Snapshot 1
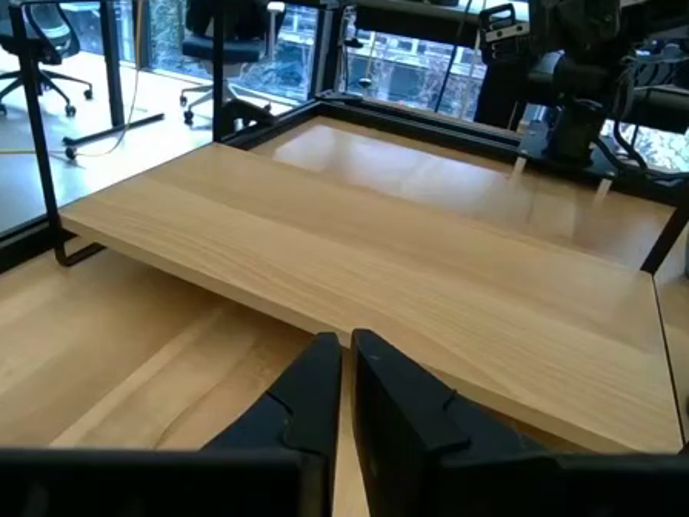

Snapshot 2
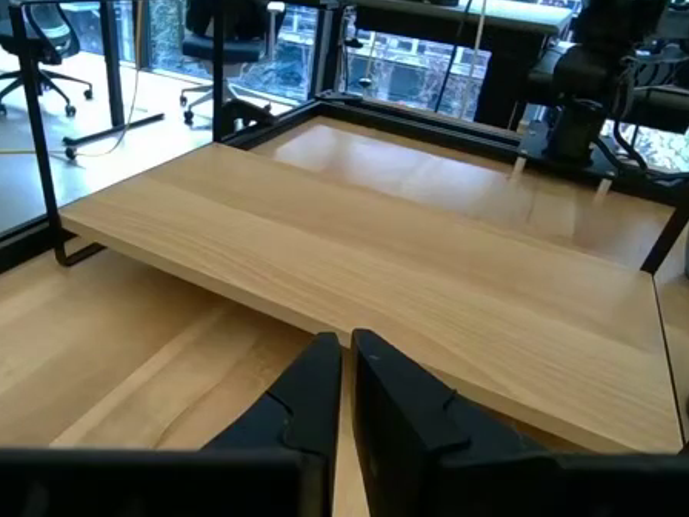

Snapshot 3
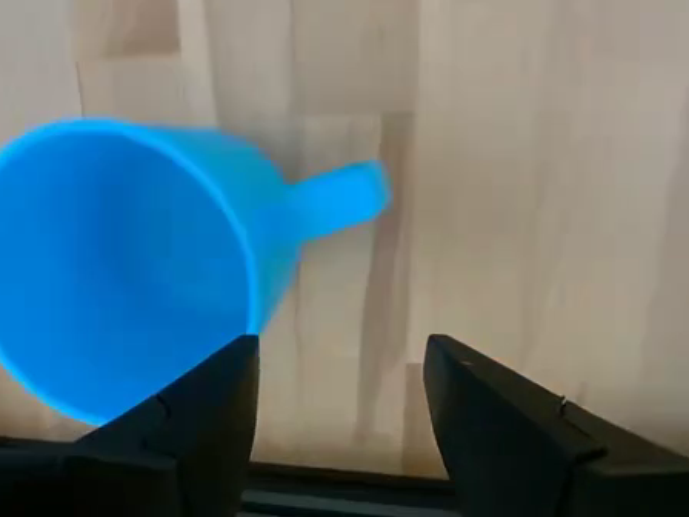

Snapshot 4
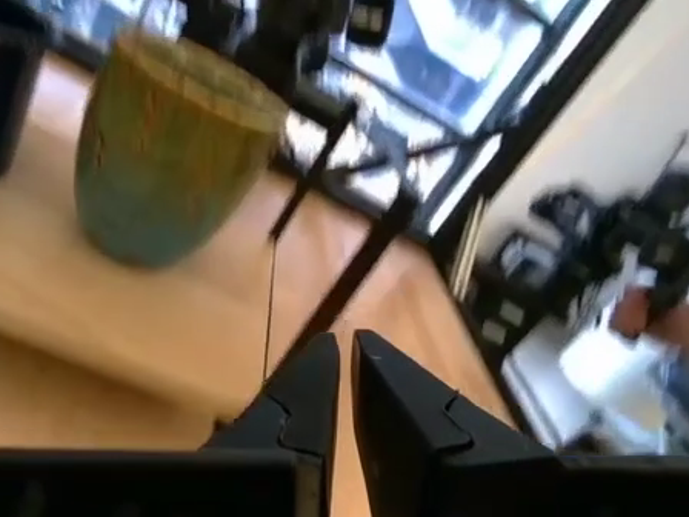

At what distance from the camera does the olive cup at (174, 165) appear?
23.9 centimetres.

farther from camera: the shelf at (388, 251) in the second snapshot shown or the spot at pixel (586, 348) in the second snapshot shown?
The shelf at (388, 251) in the second snapshot shown.

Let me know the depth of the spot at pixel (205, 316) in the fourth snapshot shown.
29.2 centimetres.

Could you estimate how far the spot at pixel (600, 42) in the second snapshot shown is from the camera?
62.7 centimetres.

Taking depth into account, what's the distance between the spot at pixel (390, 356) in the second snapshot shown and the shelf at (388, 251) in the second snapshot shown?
28.4 centimetres.

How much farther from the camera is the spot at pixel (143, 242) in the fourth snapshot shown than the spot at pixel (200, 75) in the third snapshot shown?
6.8 centimetres.

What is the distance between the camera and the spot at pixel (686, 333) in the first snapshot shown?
41.9 centimetres.

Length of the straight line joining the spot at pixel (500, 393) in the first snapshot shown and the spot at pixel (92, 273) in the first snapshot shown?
28.7 centimetres.

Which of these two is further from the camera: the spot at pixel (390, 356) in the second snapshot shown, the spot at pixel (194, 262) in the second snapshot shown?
The spot at pixel (194, 262) in the second snapshot shown.

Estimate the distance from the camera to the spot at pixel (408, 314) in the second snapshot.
31.3 centimetres.

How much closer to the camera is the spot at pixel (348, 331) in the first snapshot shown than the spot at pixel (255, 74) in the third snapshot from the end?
301.5 centimetres.

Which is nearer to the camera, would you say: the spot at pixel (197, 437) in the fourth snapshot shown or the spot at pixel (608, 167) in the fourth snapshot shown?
The spot at pixel (197, 437) in the fourth snapshot shown.

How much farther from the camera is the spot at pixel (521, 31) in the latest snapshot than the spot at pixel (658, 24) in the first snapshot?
267.9 centimetres.

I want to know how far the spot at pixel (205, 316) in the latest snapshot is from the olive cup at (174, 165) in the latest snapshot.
9.7 centimetres.

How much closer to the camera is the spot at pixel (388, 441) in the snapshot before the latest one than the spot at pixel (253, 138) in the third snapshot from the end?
38.7 centimetres.

